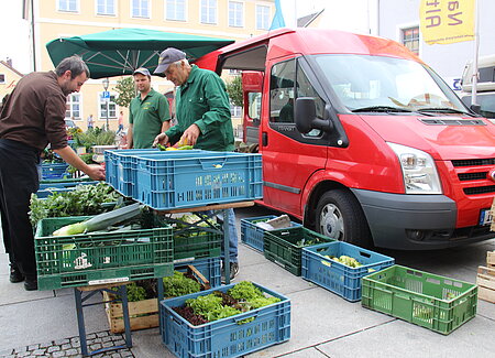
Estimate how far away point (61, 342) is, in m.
3.403
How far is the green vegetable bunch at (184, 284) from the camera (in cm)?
378.4
